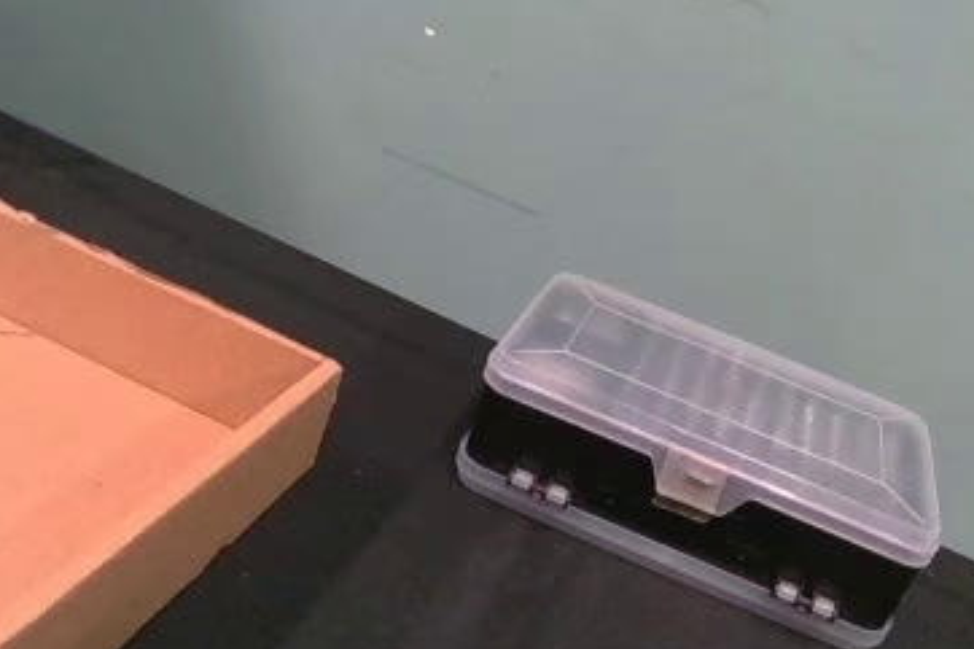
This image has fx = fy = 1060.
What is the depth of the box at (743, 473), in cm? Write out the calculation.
Physical span ≈ 15.2 cm
Edge pixels: (485, 367), (935, 553)
Span in pixels = √((935 - 485)² + (553 - 367)²) = 487 px
Depth = focal length · physical span / span in pixels = 1060 · 15.2 / 487 = 33.1 cm
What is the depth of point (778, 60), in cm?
63.2
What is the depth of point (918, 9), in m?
0.596
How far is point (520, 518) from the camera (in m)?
0.355
